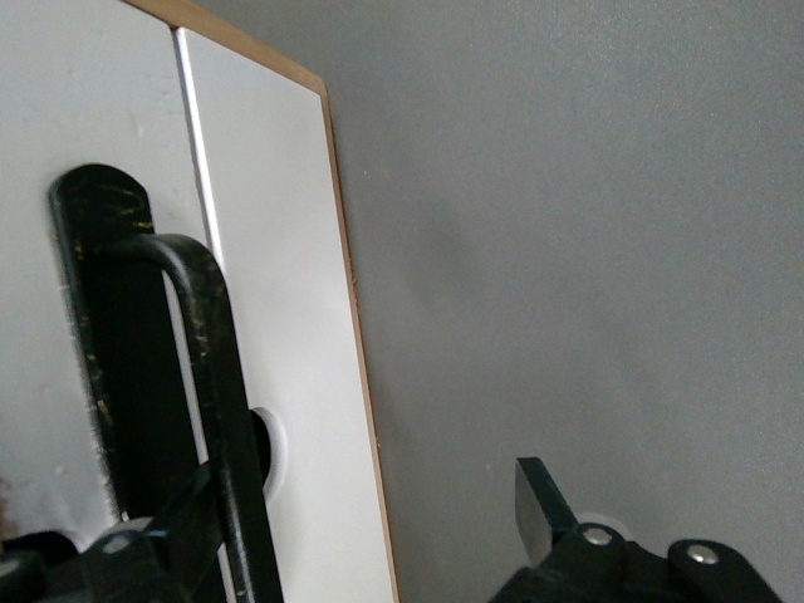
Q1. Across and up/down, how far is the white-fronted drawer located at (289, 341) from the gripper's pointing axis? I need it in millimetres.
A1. left 44; up 41

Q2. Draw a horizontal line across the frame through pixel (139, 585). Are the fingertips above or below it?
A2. above

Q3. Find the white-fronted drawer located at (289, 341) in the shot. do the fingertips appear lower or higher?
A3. lower

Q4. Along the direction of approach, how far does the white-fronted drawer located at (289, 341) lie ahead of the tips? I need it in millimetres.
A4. 65

